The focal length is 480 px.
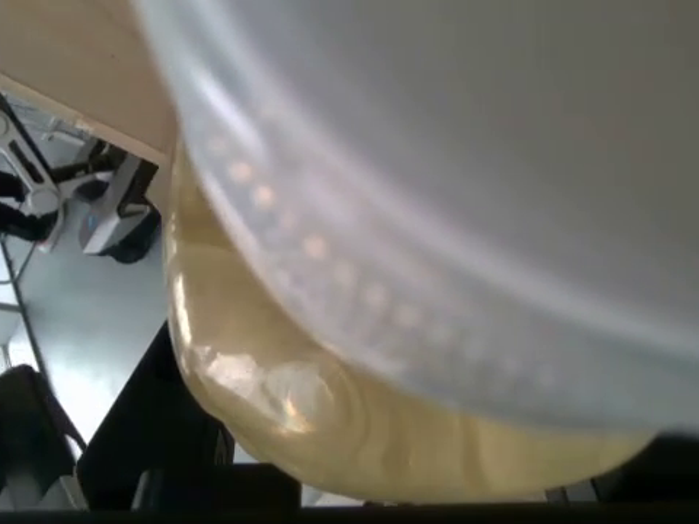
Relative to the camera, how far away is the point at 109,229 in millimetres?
1829

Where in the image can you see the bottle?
[444,219]

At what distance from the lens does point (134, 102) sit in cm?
60.9

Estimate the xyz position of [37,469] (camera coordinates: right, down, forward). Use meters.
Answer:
(-0.257, 0.171, 0.376)

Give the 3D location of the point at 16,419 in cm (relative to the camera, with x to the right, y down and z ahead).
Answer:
(-29.0, 13.8, 39.8)

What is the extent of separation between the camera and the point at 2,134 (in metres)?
1.611

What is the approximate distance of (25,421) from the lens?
395 millimetres

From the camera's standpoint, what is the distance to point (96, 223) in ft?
6.096

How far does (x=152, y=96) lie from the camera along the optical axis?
0.617m

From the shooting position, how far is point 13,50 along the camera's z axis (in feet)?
1.661

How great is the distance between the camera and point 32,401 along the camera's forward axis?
402mm
